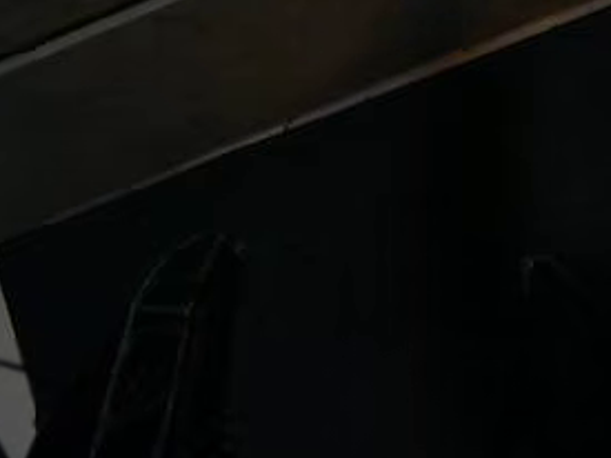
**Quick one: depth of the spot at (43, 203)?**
63.2 cm.

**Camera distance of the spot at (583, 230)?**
66.4 cm.

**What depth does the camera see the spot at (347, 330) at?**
67.6 cm.

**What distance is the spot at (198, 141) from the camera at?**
61.2 cm.

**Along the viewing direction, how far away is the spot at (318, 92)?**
59.3 cm.

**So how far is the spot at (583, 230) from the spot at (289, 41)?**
30.0 cm.

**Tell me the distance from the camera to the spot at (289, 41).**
48.2 cm.

